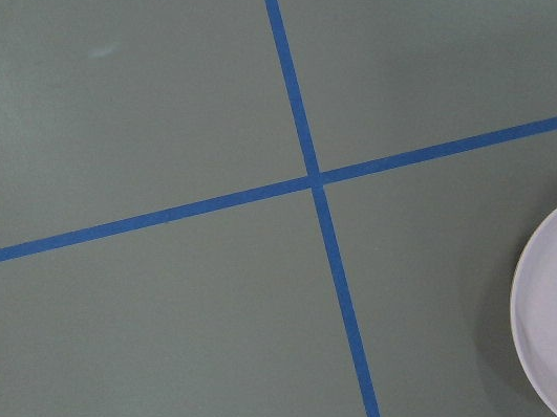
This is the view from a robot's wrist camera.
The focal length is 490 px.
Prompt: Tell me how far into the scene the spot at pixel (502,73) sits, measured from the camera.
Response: Around 0.394 m

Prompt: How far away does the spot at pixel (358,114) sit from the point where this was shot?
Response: Around 0.393 m

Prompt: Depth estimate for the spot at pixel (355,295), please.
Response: Around 0.386 m

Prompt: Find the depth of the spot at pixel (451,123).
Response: Around 0.392 m

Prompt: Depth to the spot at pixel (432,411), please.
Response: Around 0.382 m

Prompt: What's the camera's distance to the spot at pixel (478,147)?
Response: Around 0.391 m

